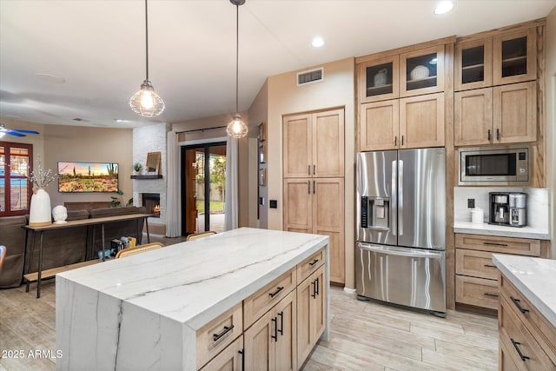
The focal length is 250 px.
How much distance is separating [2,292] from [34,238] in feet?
2.25

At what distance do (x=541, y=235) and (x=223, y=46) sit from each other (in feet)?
12.2

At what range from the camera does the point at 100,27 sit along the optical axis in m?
2.51

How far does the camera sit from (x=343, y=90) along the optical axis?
10.3 feet

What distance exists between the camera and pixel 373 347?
6.91 ft

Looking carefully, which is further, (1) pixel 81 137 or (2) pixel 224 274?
(1) pixel 81 137

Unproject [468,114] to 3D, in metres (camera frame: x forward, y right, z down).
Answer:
(2.65, 2.01, -0.75)

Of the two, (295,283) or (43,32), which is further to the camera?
(43,32)

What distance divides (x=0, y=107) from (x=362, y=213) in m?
7.33

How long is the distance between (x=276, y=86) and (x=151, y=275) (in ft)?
10.2

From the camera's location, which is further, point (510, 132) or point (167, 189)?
point (167, 189)

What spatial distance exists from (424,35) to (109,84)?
4.44m

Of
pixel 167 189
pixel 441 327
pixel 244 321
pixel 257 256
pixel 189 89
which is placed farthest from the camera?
pixel 167 189

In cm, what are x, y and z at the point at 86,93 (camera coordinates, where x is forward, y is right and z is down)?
(438, -334, -160)

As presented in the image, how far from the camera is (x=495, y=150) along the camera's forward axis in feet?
8.76

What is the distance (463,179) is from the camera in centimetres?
277

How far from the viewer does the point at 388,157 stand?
2.75m

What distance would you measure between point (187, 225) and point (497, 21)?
660 cm

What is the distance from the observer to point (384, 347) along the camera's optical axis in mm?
2094

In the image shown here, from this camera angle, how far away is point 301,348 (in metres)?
1.67

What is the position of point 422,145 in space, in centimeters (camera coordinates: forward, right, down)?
(276, 159, -44)

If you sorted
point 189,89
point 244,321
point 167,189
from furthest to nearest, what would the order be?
1. point 167,189
2. point 189,89
3. point 244,321

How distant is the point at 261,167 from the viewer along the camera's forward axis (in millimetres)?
4266
